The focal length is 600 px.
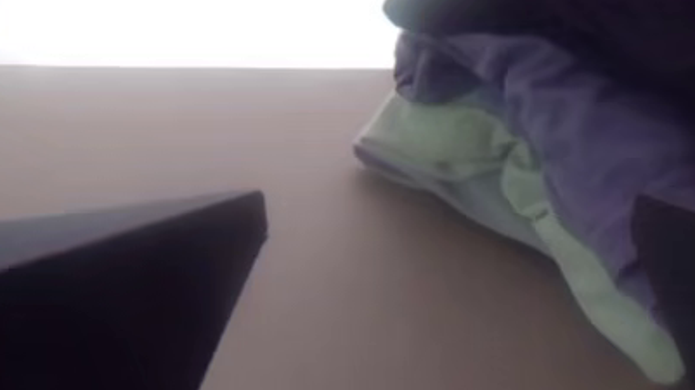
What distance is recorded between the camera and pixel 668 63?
0.650ft

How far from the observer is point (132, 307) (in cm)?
7.5

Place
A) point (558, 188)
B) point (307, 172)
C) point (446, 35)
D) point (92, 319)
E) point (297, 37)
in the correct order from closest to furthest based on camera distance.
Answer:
point (92, 319), point (558, 188), point (446, 35), point (307, 172), point (297, 37)

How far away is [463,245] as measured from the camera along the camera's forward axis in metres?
0.33

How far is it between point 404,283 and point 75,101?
1.231 ft

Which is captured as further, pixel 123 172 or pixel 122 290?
pixel 123 172

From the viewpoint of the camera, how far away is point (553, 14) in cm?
24.8

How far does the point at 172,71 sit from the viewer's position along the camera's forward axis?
0.57 m

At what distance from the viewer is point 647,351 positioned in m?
0.21

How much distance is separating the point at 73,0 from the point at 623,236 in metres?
0.74

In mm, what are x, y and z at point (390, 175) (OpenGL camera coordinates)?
(28, 12, -380)

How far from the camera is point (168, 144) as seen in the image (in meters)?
0.44

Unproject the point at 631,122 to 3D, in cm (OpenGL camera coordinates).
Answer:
(11.1, 2.6, -21.4)

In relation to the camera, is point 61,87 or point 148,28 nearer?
point 61,87

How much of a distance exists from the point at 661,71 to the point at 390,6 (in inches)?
6.14

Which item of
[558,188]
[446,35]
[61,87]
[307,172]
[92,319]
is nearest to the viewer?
[92,319]

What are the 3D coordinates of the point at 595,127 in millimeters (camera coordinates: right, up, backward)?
(98, 25, -222)

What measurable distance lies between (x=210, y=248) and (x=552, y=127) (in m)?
0.18

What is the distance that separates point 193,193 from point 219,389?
0.538 feet

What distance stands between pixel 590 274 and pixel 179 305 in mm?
202

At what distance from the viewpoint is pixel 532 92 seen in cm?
24.6

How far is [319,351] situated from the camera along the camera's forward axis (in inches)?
10.53

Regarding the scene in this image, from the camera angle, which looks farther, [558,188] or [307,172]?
[307,172]
